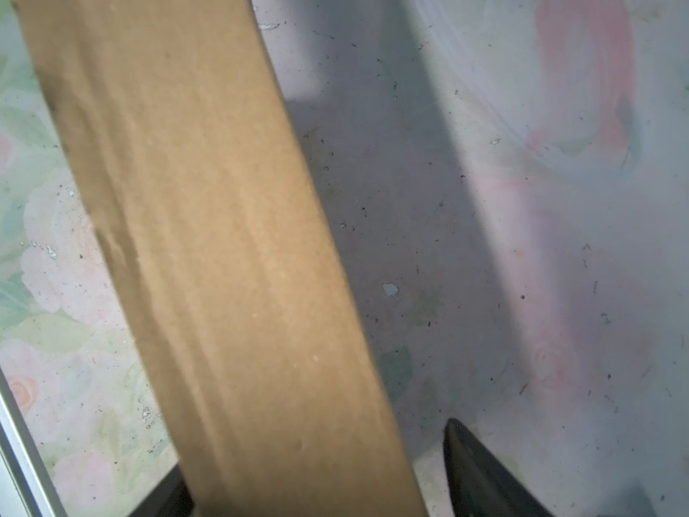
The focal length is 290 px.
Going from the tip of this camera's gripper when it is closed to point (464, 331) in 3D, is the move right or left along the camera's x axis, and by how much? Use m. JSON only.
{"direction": "right", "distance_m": 0.102}

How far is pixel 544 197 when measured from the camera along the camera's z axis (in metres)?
0.244

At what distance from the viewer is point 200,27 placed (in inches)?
2.68

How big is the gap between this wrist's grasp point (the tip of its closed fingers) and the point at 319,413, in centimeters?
3.4

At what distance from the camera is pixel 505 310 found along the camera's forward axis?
241 millimetres

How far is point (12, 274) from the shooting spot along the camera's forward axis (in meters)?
0.214

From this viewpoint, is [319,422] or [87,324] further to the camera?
[87,324]

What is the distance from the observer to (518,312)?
24.2 centimetres

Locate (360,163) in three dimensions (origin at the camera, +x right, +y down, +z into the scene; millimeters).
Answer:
(12, -69, 234)

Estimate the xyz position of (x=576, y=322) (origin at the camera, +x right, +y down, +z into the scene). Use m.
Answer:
(0.189, 0.049, 0.246)

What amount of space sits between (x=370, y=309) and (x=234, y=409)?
176 millimetres

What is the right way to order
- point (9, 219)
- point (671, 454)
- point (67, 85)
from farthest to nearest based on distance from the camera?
point (671, 454) → point (9, 219) → point (67, 85)

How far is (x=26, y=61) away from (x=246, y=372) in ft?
1.031

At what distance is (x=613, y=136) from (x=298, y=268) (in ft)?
1.001

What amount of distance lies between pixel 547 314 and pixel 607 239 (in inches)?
2.96

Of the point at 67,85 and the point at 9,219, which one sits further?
the point at 9,219

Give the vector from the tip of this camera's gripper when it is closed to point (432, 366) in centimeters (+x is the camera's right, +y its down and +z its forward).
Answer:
(7.6, 2.8, 14.4)

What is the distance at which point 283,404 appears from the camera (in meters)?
0.065

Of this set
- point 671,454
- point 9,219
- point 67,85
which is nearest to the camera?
point 67,85

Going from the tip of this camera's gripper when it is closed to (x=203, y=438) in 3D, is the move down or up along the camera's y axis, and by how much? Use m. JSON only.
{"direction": "up", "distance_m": 0.016}

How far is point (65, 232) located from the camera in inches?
8.54

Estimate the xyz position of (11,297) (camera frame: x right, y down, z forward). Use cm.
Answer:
(-26.0, 2.8, 21.4)

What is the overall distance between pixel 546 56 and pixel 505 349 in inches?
8.70

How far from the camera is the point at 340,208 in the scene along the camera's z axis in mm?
232

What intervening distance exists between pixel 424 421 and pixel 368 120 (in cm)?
22.9

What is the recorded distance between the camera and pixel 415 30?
0.238m
